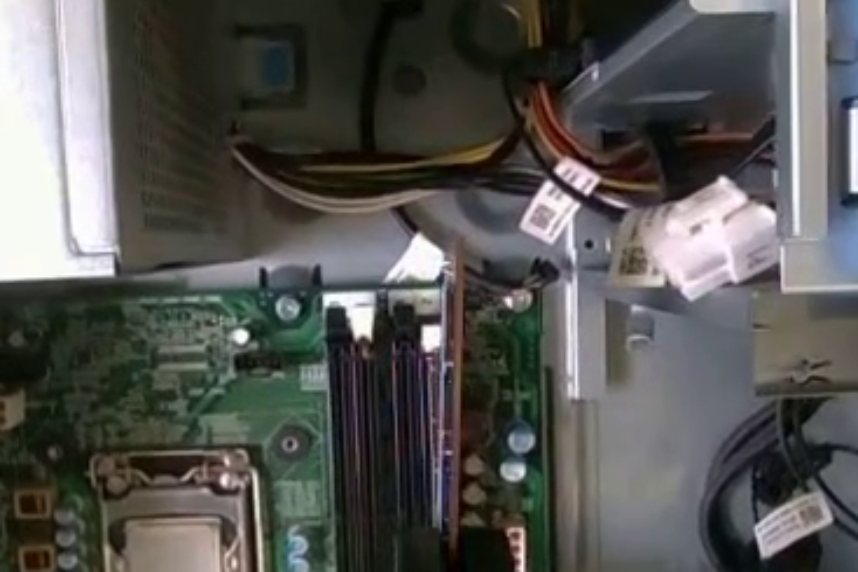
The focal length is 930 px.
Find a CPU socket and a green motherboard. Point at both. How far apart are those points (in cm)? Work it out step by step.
CPU socket: pixel (183, 510), depth ≈ 29.2 cm
Green motherboard: pixel (54, 482), depth ≈ 29.5 cm
Difference across the image ≈ 4.3 cm
Depth difference = 29.5 - 29.2 = 0.3 cm
Distance = √(difference across the image² + depth difference²) = √(4.3² + 0.3²) = 4.3 cm
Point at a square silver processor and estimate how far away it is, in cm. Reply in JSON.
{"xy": [174, 556], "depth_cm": 29.2}
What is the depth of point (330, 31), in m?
0.294
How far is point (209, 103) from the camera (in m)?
0.241
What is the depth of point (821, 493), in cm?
27.2
